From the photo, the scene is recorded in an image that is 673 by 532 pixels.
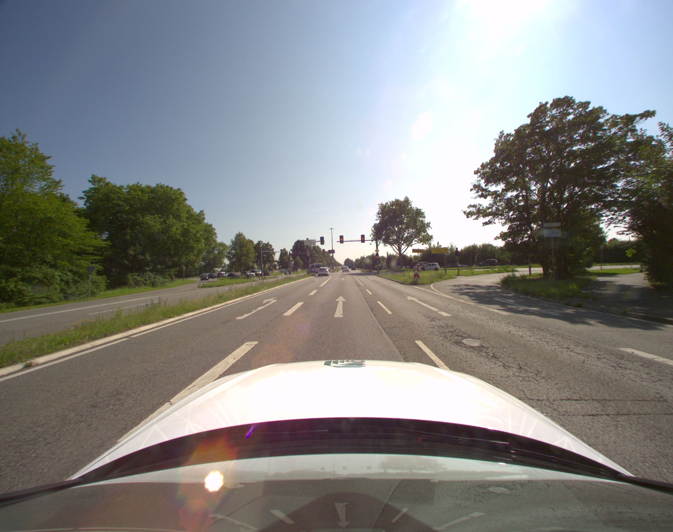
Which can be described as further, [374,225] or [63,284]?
[374,225]

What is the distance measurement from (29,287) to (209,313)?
17.9m

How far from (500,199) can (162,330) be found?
24.9 meters

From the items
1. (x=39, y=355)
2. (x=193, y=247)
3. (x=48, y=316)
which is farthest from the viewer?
(x=193, y=247)

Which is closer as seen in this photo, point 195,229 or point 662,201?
point 662,201

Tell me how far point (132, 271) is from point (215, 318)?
34.8 metres

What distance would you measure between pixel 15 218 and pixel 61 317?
44.9 feet

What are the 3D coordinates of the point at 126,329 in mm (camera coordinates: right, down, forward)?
(-5311, 1578, 6214)

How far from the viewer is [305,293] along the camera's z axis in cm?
1543

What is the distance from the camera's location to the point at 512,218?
2134 centimetres

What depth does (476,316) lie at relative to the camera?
24.3ft

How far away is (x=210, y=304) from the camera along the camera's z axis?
33.5ft

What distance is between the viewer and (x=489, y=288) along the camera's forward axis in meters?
15.7

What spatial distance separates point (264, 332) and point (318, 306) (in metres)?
4.08

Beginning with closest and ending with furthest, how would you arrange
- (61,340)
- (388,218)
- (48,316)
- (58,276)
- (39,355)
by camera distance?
(39,355), (61,340), (48,316), (58,276), (388,218)

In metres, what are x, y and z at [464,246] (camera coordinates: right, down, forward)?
(29.60, -4.26, 60.21)

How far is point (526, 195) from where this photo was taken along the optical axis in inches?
803

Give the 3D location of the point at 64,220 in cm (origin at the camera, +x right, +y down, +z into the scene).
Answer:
(-2001, -311, 1819)

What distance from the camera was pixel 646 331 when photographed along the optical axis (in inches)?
222

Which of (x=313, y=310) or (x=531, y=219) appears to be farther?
(x=531, y=219)

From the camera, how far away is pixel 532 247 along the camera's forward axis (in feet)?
60.4

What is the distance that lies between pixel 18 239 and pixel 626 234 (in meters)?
37.3

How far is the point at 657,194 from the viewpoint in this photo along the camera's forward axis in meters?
9.38
